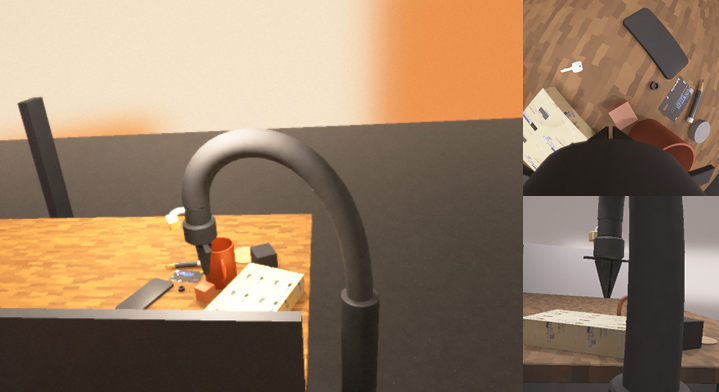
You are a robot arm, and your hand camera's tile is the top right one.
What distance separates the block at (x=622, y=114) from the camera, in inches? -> approximately 7.7 in
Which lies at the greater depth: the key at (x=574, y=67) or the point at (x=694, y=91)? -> the point at (x=694, y=91)
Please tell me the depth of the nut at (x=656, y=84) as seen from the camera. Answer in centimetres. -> approximately 22.8 cm
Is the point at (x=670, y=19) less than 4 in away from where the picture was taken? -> no
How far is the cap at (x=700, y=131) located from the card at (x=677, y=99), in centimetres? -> approximately 10.2 cm
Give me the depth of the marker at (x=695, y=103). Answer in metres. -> approximately 0.237 m
